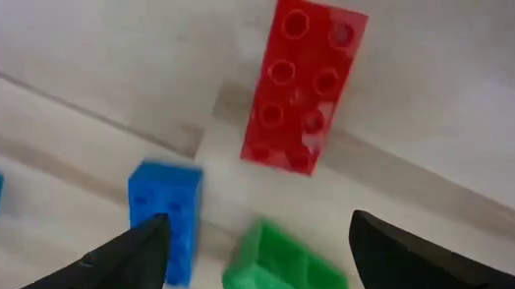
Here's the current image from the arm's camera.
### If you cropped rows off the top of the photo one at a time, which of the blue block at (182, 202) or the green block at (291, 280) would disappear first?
the blue block

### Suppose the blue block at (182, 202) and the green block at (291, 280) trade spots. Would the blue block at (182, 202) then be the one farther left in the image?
no

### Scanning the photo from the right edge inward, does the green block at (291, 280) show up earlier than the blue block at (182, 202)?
yes

